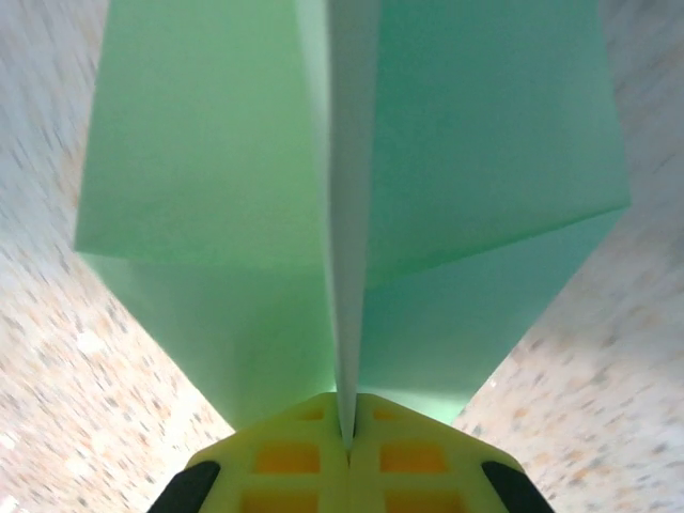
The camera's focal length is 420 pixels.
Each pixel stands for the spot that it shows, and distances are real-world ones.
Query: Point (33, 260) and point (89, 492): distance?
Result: 11.5 cm
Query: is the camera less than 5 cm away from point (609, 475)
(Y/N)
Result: N
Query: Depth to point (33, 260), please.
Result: 14.1 cm
